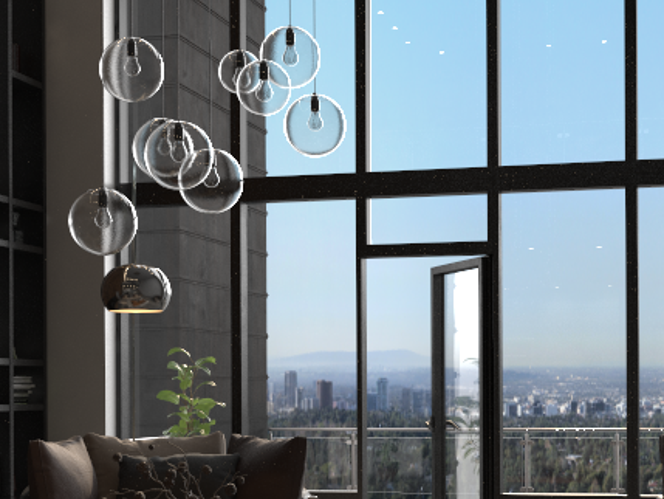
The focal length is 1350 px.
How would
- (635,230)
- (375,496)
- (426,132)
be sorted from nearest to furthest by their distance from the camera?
(635,230)
(426,132)
(375,496)

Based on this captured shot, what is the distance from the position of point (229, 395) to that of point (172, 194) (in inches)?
54.8

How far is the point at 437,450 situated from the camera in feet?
30.2

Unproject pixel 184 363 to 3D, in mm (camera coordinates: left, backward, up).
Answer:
(986, -9118, -770)

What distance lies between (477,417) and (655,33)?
264 centimetres

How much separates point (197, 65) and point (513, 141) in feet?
7.27

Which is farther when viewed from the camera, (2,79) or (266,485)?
(2,79)

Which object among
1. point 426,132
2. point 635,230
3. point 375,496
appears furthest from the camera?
point 375,496

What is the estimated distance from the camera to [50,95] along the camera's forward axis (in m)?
9.28

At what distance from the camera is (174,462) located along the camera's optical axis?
7.11 meters

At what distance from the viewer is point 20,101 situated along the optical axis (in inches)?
366

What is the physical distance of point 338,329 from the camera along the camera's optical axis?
8.84 meters

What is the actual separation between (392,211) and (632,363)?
1.83 metres

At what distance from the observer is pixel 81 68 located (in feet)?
30.3

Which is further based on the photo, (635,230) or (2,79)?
(2,79)

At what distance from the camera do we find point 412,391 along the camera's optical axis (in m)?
26.5

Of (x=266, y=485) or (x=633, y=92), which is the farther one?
(x=633, y=92)

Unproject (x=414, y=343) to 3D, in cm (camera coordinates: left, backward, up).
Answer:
(-162, -2656, -185)

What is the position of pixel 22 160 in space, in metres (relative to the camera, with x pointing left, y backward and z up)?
(2.06, -9.26, 0.58)

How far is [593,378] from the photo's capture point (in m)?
8.34

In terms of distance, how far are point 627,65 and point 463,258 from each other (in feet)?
59.7

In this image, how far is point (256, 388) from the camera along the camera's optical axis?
896 centimetres

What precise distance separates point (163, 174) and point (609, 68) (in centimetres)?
451
